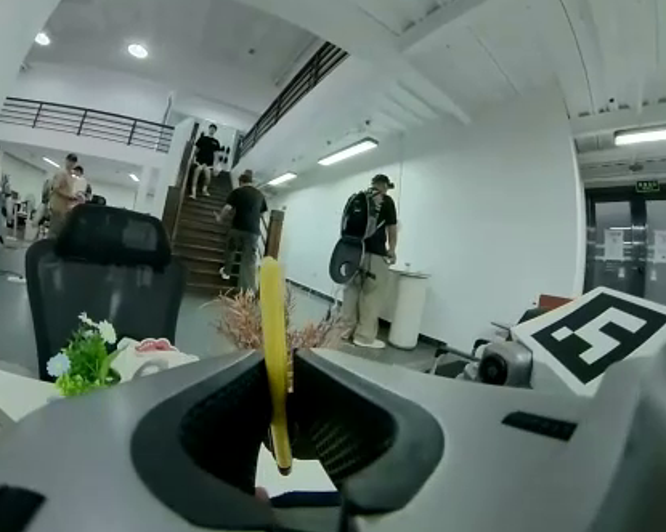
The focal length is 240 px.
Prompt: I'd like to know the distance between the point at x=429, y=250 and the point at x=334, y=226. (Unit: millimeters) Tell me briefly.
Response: The point at x=429, y=250 and the point at x=334, y=226 sit about 1820mm from each other.

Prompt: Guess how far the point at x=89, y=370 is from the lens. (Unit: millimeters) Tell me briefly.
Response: Looking through the camera, the point at x=89, y=370 is about 243mm away.

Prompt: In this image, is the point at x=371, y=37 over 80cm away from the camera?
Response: Yep

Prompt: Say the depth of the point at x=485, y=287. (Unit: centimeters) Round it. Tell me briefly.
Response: In this image, the depth of the point at x=485, y=287 is roughly 223cm.

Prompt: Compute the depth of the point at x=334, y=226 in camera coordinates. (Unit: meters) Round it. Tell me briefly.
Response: The point at x=334, y=226 lies at roughly 4.13m from the camera.

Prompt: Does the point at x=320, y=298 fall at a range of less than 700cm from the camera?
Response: Yep

